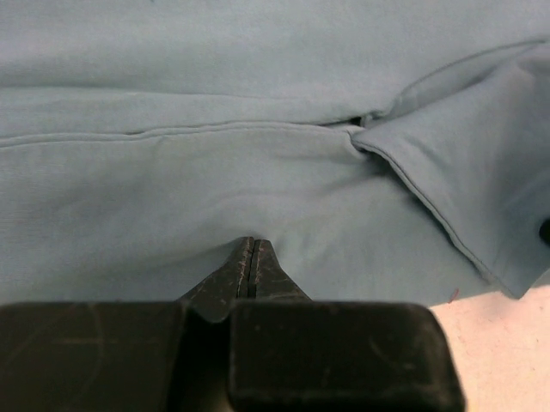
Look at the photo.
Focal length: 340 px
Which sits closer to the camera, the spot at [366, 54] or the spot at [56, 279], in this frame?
the spot at [56, 279]

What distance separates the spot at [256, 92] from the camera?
150 millimetres

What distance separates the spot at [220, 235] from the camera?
147 millimetres

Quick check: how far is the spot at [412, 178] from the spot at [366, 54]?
66 millimetres

